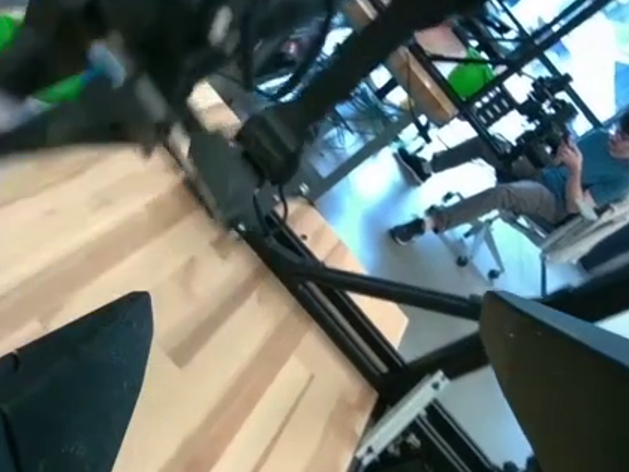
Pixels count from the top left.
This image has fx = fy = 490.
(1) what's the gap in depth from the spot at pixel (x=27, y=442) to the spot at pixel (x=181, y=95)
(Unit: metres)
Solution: 0.163m
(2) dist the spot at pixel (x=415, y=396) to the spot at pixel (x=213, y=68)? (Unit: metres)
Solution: 0.532m
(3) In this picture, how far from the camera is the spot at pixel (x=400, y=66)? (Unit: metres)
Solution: 1.728m
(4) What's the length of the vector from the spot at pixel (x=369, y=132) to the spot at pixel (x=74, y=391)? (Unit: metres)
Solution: 2.910m
